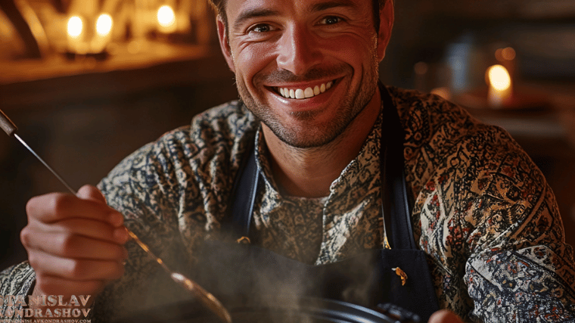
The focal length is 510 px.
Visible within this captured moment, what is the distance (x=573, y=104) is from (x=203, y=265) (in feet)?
6.58

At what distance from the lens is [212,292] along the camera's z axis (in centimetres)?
147

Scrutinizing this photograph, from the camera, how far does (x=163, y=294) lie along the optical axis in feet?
4.91

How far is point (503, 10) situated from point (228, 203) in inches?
145

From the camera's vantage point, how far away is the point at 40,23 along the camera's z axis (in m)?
3.06

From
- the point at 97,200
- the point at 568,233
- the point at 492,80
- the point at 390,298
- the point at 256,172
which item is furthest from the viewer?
the point at 568,233

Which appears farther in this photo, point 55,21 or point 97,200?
point 55,21

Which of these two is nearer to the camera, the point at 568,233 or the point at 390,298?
the point at 390,298

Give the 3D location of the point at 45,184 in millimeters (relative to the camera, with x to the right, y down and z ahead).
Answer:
(-1448, 140, 3064)

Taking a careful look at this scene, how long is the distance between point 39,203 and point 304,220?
71 centimetres

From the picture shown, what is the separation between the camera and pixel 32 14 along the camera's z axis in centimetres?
302

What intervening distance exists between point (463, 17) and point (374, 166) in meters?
3.66

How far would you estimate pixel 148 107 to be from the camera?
3733 mm

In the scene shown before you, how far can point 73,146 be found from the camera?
320cm

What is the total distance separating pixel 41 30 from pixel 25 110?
0.57m

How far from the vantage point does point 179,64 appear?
3691mm

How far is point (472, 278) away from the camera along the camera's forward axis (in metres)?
1.19

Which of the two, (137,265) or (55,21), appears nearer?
(137,265)

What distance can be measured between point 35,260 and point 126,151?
266 cm

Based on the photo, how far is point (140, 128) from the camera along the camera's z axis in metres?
3.69

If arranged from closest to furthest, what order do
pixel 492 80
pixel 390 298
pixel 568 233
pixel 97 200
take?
pixel 97 200 → pixel 390 298 → pixel 492 80 → pixel 568 233

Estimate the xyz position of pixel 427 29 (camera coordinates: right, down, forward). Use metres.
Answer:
(1.31, -1.23, 4.81)

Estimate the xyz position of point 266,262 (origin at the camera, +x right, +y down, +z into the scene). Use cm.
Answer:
(-6, 27, 137)
